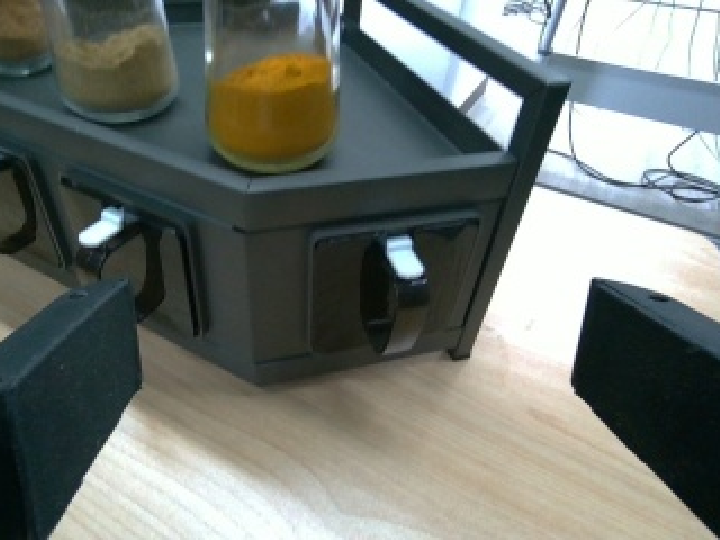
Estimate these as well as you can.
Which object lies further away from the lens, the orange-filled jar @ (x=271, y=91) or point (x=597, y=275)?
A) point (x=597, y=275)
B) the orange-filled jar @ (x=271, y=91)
A)
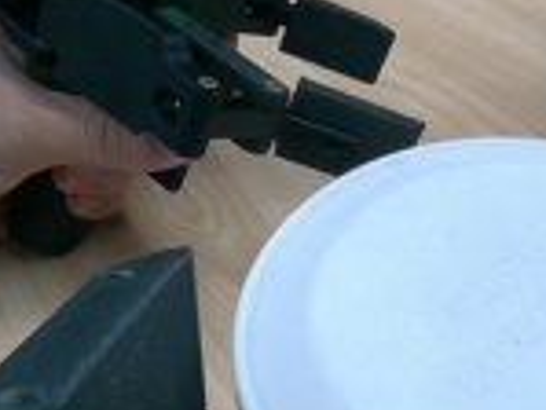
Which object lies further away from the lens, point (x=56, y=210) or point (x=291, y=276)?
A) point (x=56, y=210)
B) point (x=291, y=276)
A)
